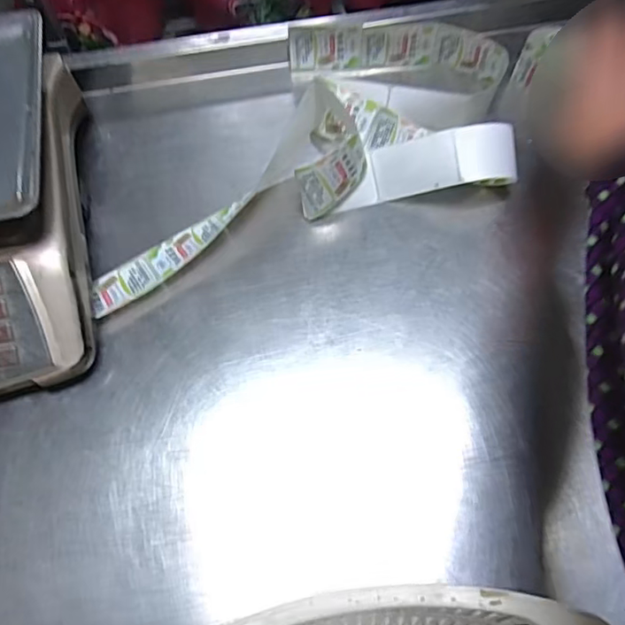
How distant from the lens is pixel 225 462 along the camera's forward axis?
1.484 ft

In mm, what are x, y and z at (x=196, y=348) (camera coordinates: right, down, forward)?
(-105, 32, 488)

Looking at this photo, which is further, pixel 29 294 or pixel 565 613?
pixel 29 294

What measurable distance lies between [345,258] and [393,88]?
0.616 ft

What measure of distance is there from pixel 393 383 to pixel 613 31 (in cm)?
35.7

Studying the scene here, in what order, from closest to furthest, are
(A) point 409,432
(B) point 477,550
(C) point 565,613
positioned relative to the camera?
(C) point 565,613 < (B) point 477,550 < (A) point 409,432

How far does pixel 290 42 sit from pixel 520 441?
0.48 metres

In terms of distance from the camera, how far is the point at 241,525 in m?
0.44

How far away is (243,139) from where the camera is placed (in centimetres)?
60.4

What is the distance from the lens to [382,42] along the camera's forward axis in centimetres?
60.6

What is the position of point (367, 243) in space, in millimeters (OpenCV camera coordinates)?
(54, -68, 530)

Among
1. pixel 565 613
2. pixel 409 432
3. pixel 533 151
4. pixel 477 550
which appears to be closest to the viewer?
pixel 565 613

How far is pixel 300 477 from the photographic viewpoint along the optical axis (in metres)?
0.45

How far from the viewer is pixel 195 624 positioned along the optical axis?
403 mm

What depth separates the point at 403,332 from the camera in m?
0.49

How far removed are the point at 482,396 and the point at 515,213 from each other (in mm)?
193

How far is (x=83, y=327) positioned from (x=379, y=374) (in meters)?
0.26

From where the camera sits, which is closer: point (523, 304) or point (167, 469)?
point (167, 469)

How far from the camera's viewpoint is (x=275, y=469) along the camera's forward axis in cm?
45.3

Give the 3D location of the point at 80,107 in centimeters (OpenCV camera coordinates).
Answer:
(-24.4, -21.5, 56.6)

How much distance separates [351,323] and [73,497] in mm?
273

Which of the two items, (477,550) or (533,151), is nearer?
(477,550)

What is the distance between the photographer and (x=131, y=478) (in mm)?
441
